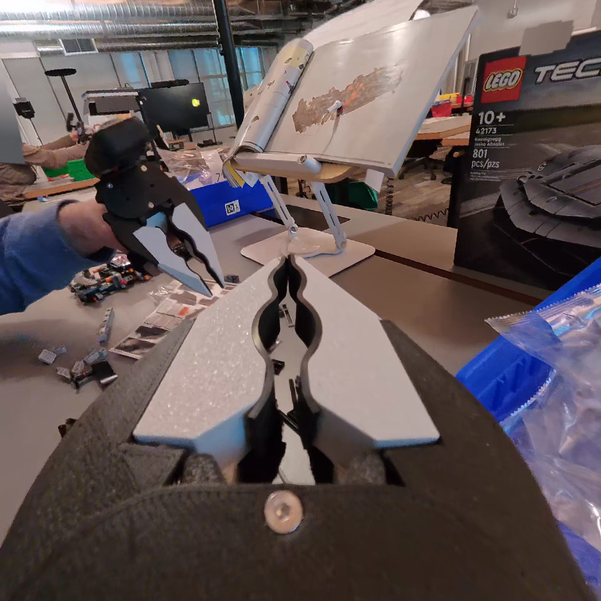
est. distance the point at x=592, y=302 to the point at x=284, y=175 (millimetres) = 392
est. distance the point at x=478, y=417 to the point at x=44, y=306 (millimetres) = 662
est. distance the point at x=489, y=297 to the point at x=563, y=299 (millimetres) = 192
